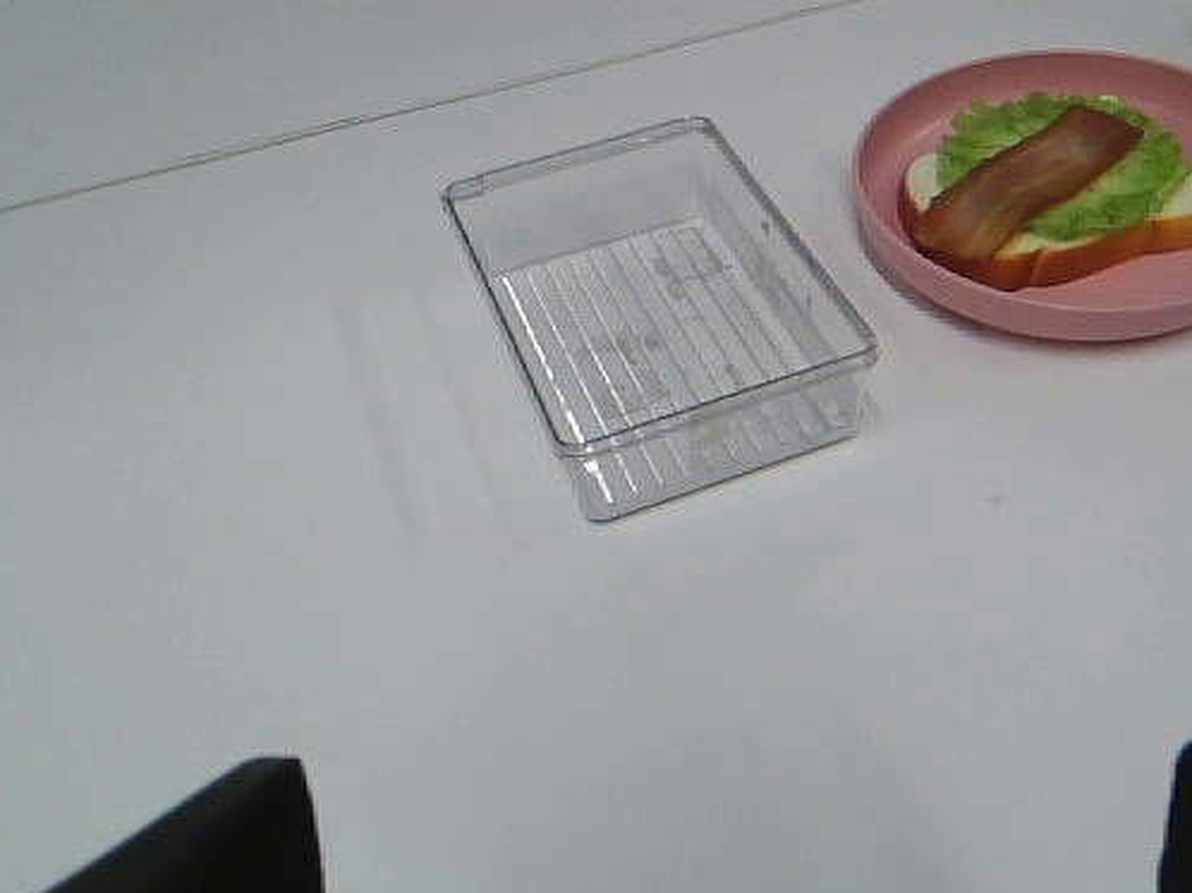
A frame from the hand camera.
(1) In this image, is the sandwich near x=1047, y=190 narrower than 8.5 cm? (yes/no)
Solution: no
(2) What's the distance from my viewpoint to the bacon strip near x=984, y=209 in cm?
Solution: 54.1 cm
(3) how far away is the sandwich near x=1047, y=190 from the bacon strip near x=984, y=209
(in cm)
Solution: 3.3 cm
